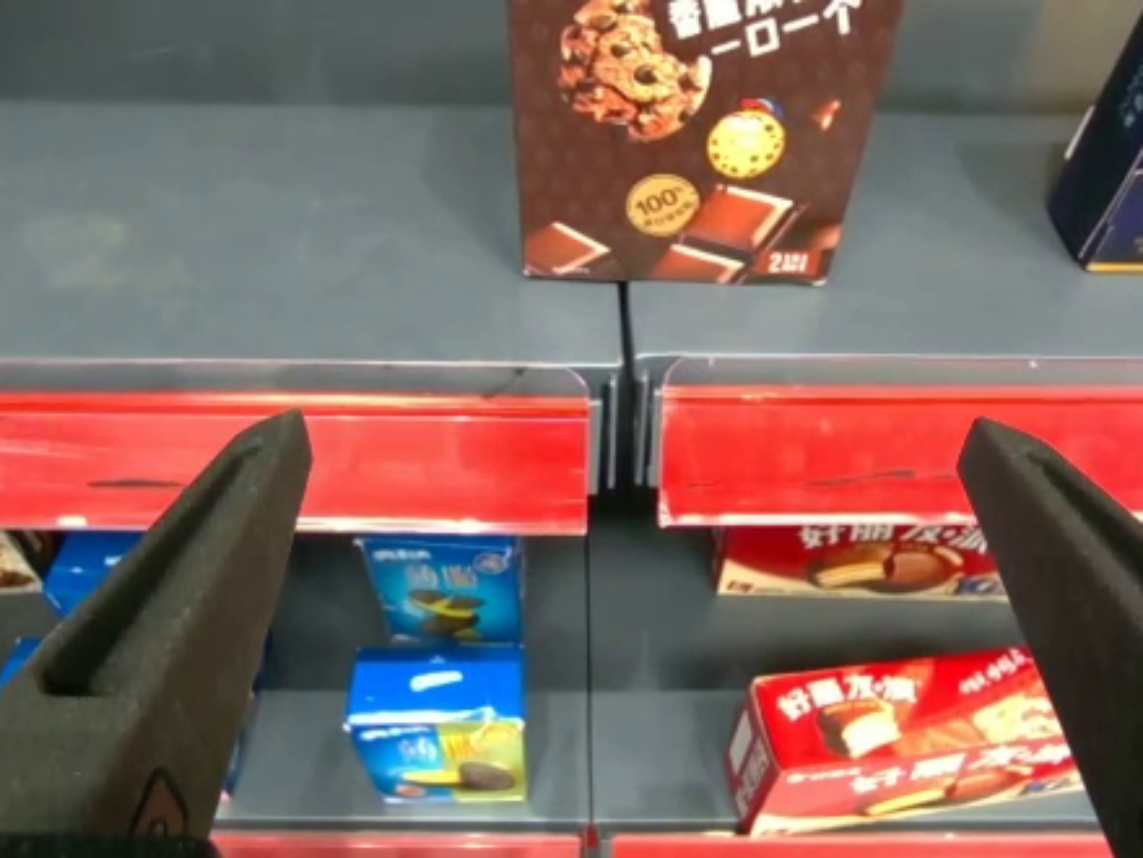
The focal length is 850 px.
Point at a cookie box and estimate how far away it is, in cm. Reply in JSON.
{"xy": [694, 131], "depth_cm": 20.3}
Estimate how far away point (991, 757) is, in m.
0.45
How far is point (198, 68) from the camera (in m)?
0.33
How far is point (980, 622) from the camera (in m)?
0.58
